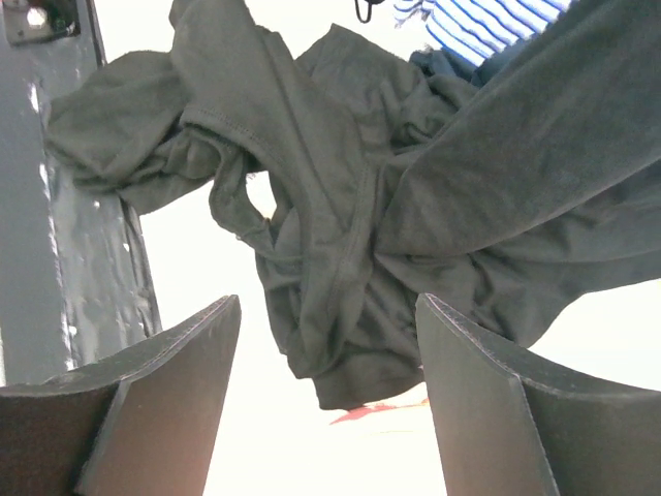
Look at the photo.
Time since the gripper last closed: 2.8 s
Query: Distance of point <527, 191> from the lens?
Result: Approximately 20.2 centimeters.
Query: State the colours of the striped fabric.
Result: The striped fabric is blue and white.
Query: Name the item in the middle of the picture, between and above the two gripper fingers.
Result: A crumpled piece of clothing
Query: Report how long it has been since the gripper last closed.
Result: It has been 2.8 s since the gripper last closed.
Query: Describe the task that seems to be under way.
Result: The gripper seems to be handling laundry, perhaps to fold or sort it.
